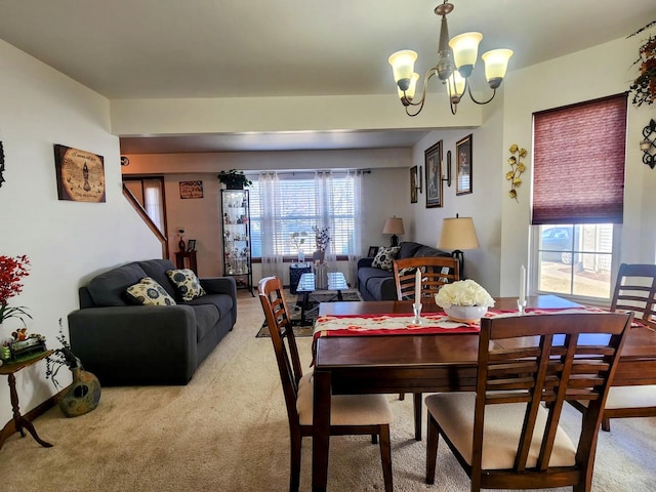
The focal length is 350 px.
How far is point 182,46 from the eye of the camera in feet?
7.67

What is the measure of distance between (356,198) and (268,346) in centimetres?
366

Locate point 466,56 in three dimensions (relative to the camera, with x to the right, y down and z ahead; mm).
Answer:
(635, -864, 1582)

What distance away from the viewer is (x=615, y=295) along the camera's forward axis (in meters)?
2.07

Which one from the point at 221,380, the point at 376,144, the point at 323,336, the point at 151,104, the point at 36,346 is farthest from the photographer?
the point at 376,144

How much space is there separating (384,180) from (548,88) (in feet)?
12.4

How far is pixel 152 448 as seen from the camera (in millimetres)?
1995

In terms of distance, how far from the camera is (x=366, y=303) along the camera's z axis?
2203mm

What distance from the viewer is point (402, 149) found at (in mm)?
6191

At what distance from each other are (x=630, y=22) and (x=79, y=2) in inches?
128

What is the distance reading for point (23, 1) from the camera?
5.94 feet

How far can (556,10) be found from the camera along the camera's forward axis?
2027 millimetres

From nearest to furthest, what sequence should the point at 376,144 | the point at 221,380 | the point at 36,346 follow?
the point at 36,346 < the point at 221,380 < the point at 376,144

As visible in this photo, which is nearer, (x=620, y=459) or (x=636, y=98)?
(x=620, y=459)

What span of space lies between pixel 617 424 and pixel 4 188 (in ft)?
13.2

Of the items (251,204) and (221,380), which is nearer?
(221,380)

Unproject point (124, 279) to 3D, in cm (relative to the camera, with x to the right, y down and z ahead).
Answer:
(-179, 29, 304)

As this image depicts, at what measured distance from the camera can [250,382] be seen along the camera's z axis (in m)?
2.76

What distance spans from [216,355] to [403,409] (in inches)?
73.7

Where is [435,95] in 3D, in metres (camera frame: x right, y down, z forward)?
(1.03, -1.44, 3.32)

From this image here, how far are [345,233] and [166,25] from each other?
4749 mm

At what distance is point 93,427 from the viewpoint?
2.21 meters

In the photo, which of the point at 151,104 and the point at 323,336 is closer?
the point at 323,336
